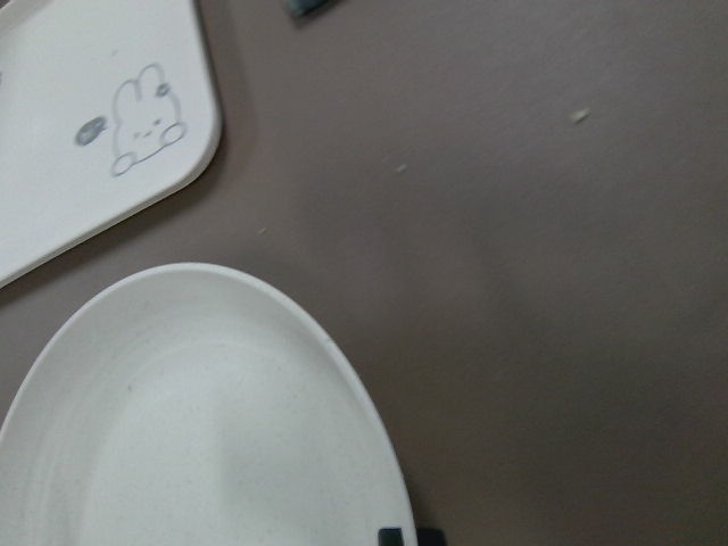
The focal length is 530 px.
(1) What is the direct line distance between pixel x=678, y=311 and pixel x=546, y=63, in inches? No need to be exact.
Solution: 4
(2) What distance is pixel x=546, y=63 from the camera at, in inches? No need to be exact.
Solution: 9
(3) Quick one: depth of pixel x=609, y=377, in inches? No need to be exact.
Solution: 7
(4) Please tell me the depth of pixel x=469, y=190 as seen from the camera. Answer in inches. No need to be exact.
Solution: 9
(5) I'd like the distance from the camera to pixel x=678, y=311. Answer in inches. No need to be exact.
Solution: 7
(6) Find the distance between pixel x=243, y=342 and the camera. Answer in inches. No need to be exact.
Solution: 9
(7) depth of pixel x=422, y=232
Answer in inches. No need to be exact.
Solution: 9
(8) Camera-to-pixel x=337, y=432 range, in inches? No need to be exact.
Solution: 8
